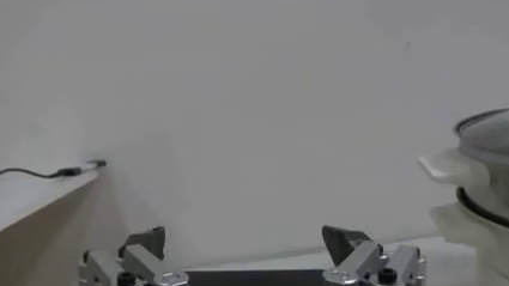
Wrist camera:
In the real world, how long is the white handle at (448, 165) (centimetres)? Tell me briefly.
Somewhere around 6.8 cm.
